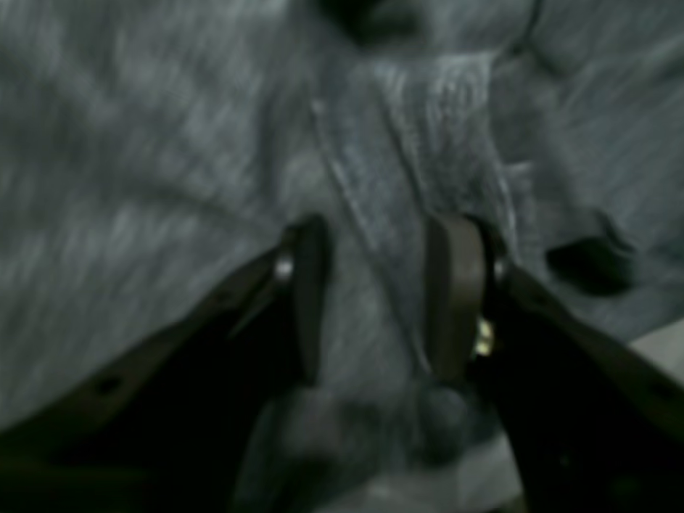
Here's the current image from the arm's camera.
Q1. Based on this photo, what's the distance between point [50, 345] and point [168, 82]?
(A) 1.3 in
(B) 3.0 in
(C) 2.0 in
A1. B

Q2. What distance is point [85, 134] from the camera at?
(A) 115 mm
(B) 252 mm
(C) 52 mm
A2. A

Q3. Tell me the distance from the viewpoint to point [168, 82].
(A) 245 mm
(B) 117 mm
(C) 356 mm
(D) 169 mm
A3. B

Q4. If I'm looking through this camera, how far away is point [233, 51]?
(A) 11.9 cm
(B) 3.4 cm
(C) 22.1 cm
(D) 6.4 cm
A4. A

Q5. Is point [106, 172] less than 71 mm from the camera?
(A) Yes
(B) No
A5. B

